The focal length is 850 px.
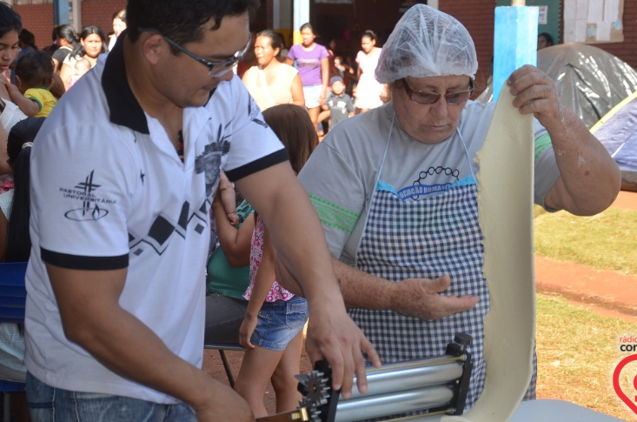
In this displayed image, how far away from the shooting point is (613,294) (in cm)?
615

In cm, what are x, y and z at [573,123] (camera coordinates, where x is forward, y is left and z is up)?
(204, -62, 21)

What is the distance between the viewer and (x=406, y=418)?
1.85 meters

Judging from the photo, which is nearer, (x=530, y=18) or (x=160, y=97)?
(x=160, y=97)

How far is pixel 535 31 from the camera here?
1000cm

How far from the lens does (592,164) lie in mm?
2078

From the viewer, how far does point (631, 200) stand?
360 inches

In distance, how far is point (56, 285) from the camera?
1533mm

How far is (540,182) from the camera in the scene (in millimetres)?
2267

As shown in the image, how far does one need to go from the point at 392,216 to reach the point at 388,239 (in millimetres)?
59

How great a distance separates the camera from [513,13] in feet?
32.4

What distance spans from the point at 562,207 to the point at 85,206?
1.28m

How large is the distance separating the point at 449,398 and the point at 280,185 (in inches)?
23.5

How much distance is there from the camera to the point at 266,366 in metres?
3.13

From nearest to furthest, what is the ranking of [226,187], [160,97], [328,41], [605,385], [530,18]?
1. [160,97]
2. [226,187]
3. [605,385]
4. [530,18]
5. [328,41]

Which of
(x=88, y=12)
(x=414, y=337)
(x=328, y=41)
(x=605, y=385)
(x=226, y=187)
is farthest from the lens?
(x=88, y=12)

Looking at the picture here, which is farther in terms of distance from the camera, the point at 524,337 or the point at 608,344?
the point at 608,344

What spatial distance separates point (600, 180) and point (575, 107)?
31.8 ft

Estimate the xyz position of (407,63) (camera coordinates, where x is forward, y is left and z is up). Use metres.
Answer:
(2.15, -0.23, 0.37)

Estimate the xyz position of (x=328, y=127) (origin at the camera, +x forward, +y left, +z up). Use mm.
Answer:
(13847, -156, 1361)

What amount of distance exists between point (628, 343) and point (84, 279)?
156 inches

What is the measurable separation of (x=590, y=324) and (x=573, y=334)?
9.5 inches
